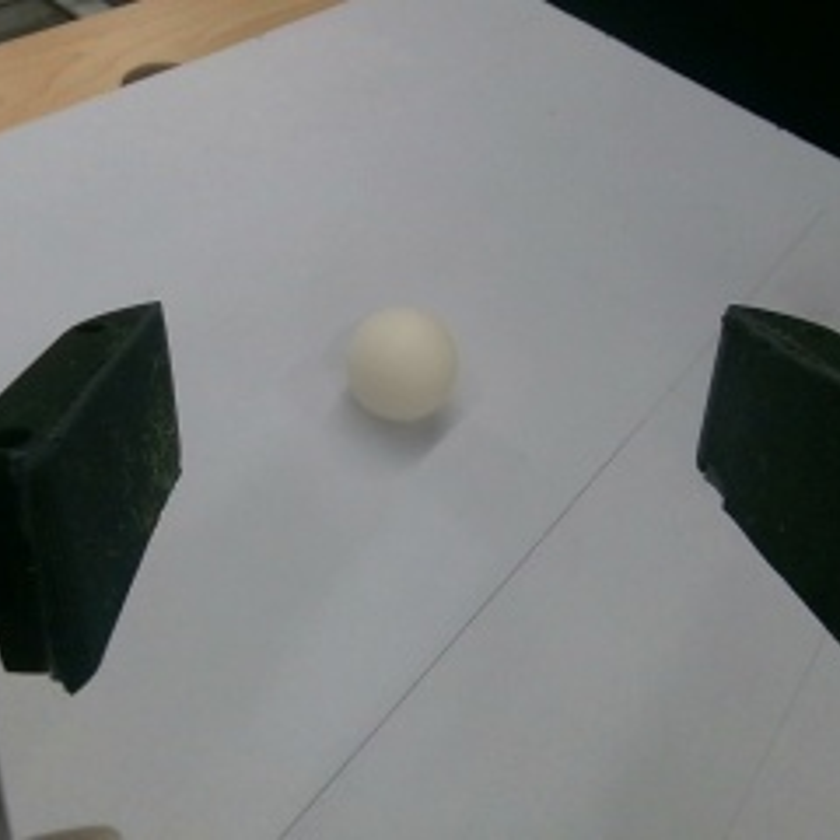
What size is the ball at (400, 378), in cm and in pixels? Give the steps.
Real size: about 4.0 cm
Edges: (400, 309), (400, 425)
Apparent size = 425 - 309 = 116 px
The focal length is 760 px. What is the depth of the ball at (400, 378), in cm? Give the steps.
Depth = focal length * real size / apparent size = 760 * 4.0 / 116 = 26.2 cm
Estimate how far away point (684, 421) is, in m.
0.30
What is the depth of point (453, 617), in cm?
23.9
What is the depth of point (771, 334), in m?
0.10
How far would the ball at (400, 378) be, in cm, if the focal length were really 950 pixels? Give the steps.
Depth = focal length * real size / apparent size = 950 * 4.0 / 116 = 32.8 cm
